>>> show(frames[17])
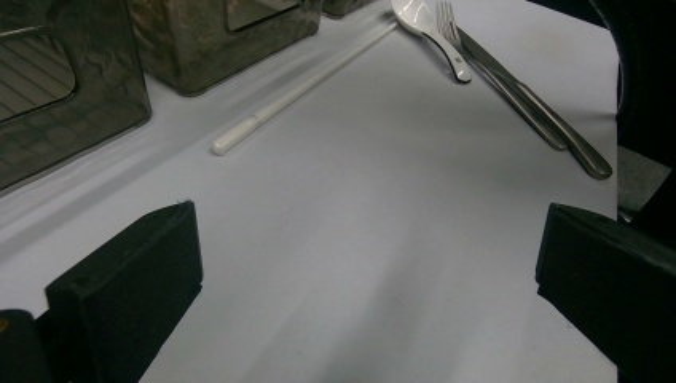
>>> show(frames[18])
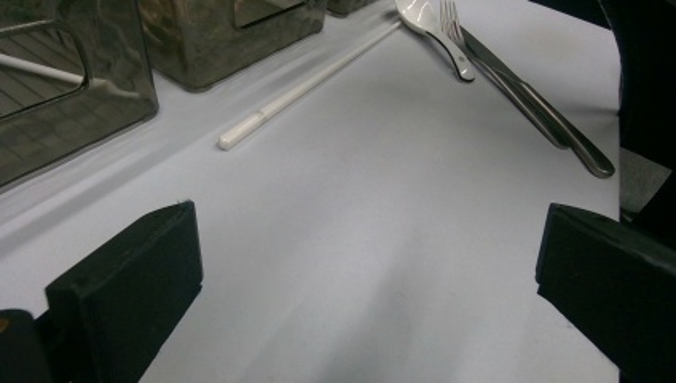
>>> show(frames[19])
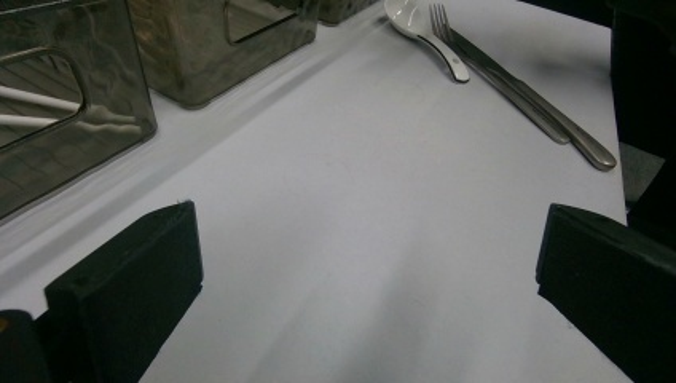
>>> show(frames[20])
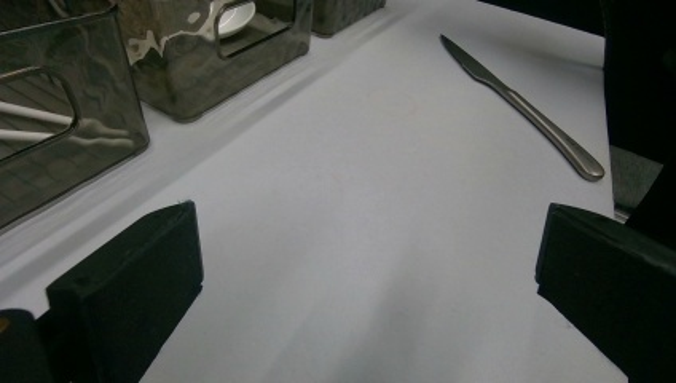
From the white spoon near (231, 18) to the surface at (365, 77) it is 4.9 inches.
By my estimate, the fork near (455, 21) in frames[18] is 13.6 inches from the camera.
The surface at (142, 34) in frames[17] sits 7.9 inches from the camera.
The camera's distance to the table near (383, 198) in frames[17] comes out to 7.5 inches.
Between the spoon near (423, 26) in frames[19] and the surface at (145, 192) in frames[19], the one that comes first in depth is the surface at (145, 192) in frames[19].
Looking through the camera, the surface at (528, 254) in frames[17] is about 7.1 inches away.
